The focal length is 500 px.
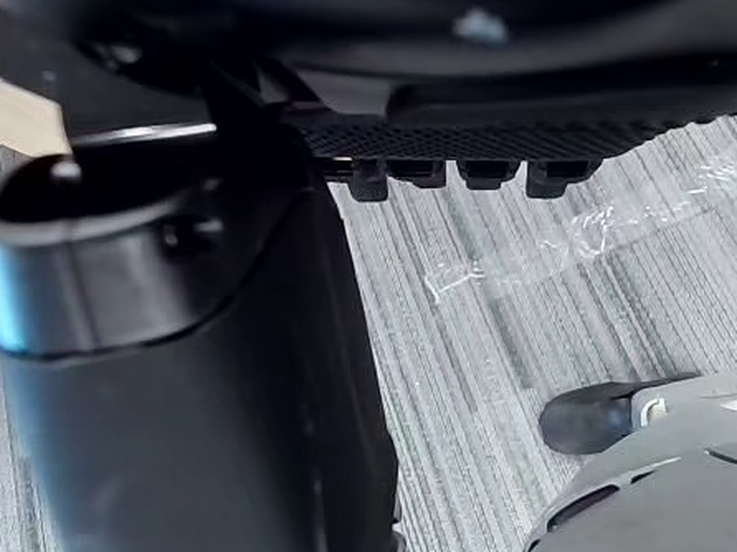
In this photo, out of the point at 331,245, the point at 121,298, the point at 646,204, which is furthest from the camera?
the point at 646,204

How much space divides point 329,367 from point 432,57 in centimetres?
3.9

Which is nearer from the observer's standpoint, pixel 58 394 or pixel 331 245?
pixel 58 394

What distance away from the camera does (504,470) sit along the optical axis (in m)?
0.55

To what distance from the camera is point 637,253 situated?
1.761 feet

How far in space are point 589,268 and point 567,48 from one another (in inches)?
21.42

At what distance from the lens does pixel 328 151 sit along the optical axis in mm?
88

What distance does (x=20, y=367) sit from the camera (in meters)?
0.05

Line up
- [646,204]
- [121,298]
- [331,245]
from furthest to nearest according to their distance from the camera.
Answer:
[646,204]
[331,245]
[121,298]

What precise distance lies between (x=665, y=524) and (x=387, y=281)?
55.3 centimetres

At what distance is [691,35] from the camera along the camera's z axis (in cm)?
5.8

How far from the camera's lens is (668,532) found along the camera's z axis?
0.302ft

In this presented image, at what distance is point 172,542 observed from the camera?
5.2cm

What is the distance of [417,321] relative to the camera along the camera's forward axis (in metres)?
0.61

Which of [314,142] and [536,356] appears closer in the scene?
[314,142]

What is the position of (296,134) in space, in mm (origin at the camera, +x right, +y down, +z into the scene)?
(-10, -20, 74)

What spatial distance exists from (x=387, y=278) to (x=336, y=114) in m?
0.56

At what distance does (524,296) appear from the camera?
571mm

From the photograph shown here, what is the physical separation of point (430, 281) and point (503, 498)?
0.853 feet

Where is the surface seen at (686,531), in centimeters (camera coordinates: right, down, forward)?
(6.7, 5.4, 10.0)

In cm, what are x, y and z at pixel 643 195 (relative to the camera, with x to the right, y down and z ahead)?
(31.5, -9.2, 54.5)

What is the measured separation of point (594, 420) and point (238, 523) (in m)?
0.51

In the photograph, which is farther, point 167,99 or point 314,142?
point 314,142
